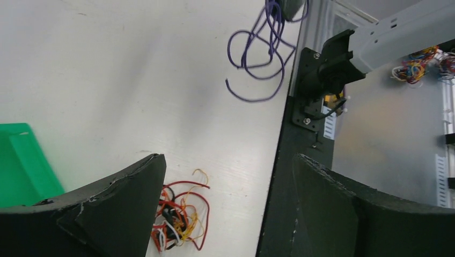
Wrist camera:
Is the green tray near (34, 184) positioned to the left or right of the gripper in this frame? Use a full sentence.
Relative to the end effector, the green tray falls on the left.
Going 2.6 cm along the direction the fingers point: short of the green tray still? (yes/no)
yes
